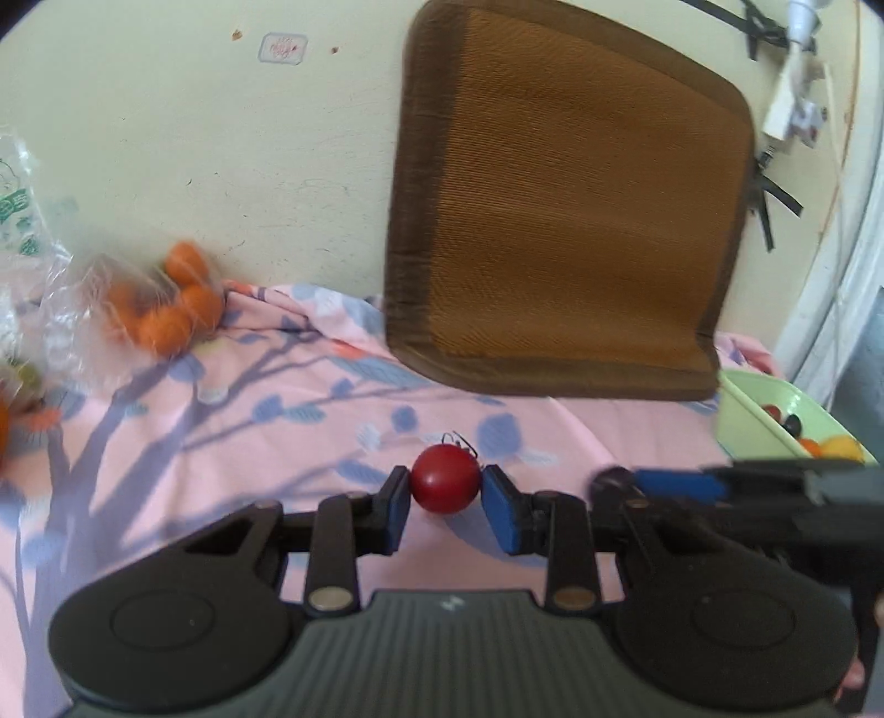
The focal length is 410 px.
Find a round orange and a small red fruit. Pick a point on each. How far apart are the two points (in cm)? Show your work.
Round orange: at (167, 327), depth ≈ 22.4 cm
Small red fruit: at (446, 477), depth ≈ 13.9 cm
Offset in the image plane ≈ 19.9 cm
Depth offset = 22.4 - 13.9 = 8.5 cm
Straight-line distance = √(offset in the image plane² + depth offset²) = √(19.9² + 8.5²) = 21.6 cm
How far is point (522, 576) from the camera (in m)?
0.158
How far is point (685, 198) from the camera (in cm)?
33.1
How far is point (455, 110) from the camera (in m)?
0.259
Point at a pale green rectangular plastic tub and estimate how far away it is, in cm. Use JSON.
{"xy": [747, 432], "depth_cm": 26.3}
